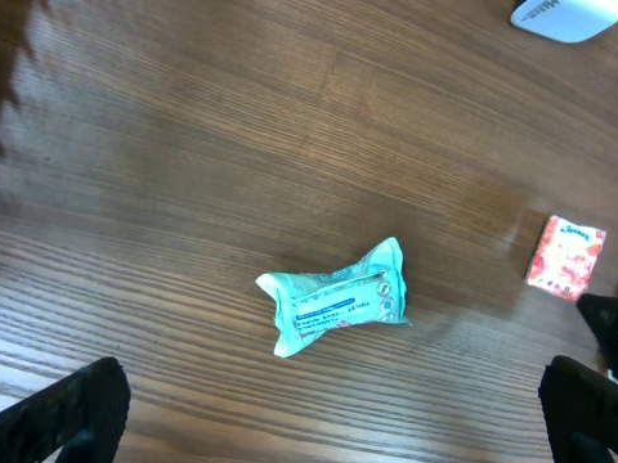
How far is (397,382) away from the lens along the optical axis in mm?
402

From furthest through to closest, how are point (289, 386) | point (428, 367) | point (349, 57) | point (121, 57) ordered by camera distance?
point (428, 367)
point (289, 386)
point (349, 57)
point (121, 57)

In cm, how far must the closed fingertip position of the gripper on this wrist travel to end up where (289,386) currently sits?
30.5

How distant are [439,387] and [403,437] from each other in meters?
0.062

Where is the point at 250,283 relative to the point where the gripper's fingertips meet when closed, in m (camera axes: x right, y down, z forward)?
(-0.055, 0.011, 0.268)

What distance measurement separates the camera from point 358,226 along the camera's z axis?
376 millimetres

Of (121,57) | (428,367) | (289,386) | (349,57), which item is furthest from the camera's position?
(428,367)

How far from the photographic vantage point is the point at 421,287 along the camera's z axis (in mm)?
395

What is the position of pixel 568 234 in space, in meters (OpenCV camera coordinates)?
(0.264, 0.003, 0.405)

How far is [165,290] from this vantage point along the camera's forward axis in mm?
350

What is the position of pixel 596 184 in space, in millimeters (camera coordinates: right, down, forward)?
(307, -50, 423)

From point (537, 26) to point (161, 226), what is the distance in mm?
384

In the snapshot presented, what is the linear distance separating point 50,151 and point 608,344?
471mm

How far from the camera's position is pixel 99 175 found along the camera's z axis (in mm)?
332

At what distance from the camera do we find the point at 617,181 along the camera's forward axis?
16.83 inches

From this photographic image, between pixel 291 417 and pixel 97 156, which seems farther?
pixel 291 417

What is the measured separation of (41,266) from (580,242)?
19.15 inches

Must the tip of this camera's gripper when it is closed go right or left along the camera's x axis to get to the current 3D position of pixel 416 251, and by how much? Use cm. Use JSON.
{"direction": "right", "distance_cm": 9.6}

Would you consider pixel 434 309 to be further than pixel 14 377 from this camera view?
Yes

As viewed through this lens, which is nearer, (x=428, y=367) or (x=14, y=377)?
(x=14, y=377)

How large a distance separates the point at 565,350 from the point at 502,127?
0.838ft

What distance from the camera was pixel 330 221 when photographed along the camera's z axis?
0.370m

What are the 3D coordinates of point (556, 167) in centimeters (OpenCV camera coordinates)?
(25.5, -6.6, 41.1)

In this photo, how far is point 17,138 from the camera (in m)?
0.319

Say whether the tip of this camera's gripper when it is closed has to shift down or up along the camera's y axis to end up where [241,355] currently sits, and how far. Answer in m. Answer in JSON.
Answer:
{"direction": "down", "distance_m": 0.074}

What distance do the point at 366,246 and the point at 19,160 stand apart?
0.279 metres

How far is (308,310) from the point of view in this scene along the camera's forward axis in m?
0.329
